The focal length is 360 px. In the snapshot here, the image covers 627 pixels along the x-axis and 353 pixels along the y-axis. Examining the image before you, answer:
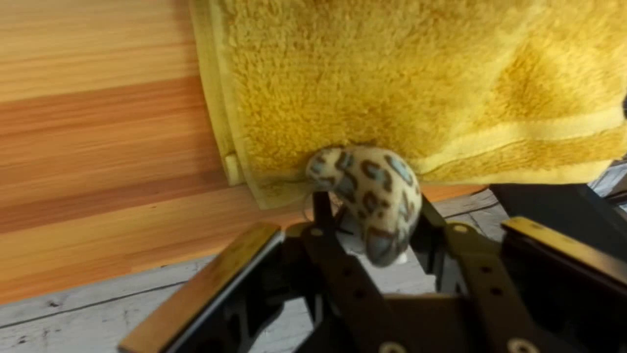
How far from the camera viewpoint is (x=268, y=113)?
0.131 metres

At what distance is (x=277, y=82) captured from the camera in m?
0.125

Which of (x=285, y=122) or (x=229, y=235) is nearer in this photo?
(x=285, y=122)

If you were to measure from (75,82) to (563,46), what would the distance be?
17.1 centimetres

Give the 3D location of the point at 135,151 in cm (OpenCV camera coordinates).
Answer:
(-7.0, -1.0, 14.3)

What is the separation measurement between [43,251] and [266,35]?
5.67 inches

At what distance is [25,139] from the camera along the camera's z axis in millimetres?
128

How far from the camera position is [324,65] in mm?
123

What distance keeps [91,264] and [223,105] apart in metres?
0.115

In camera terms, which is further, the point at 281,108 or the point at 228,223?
the point at 228,223

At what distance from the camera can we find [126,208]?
0.529 ft

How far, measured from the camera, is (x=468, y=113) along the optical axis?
0.463 feet

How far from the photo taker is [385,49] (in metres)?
0.121

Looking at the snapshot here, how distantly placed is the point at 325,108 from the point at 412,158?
44 mm

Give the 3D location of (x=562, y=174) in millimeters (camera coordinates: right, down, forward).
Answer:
(109, -1, 158)

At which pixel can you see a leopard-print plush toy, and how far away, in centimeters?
(377, 190), 13.1 centimeters

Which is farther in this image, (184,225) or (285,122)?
(184,225)

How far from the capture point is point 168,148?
14.6 cm
